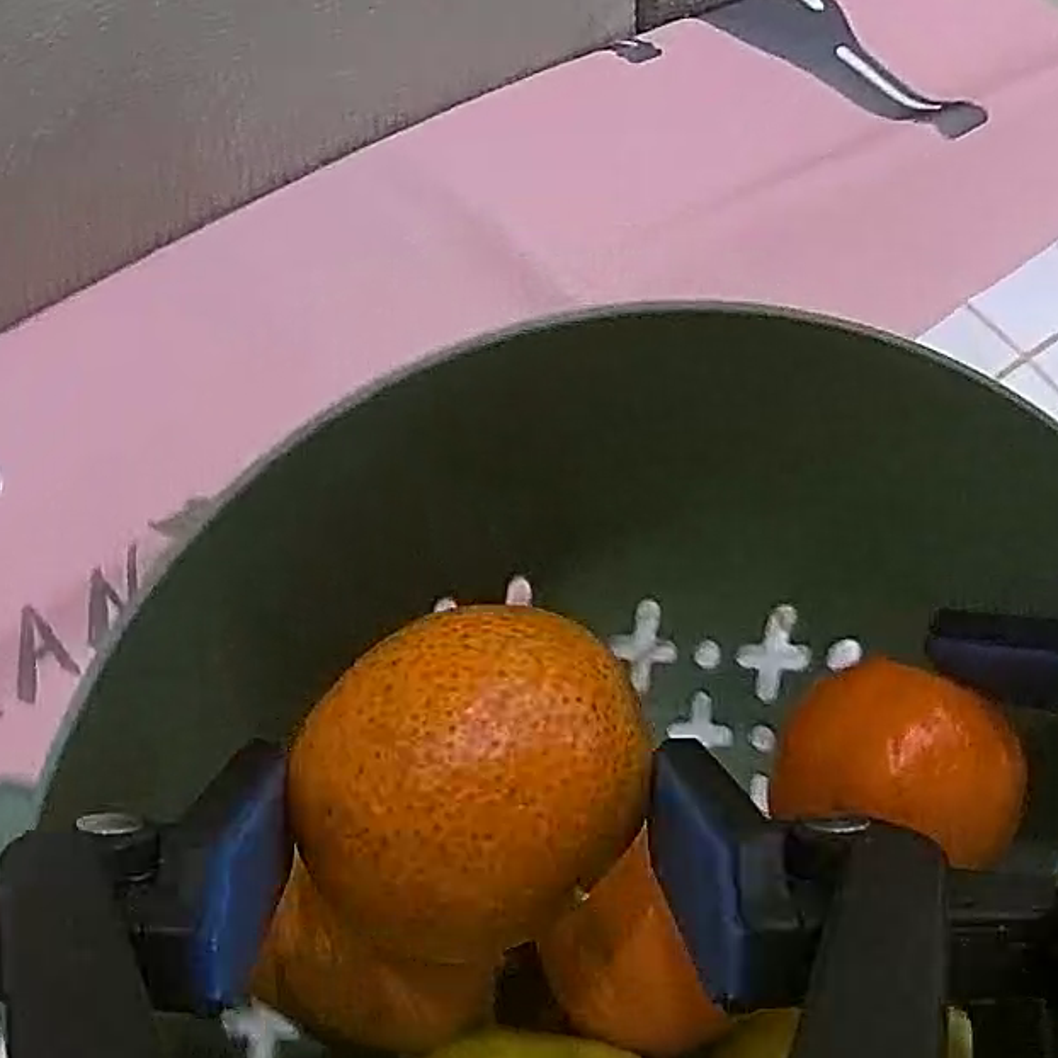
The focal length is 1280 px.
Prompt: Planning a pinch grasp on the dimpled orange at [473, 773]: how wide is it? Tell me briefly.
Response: 4.4 centimetres wide.

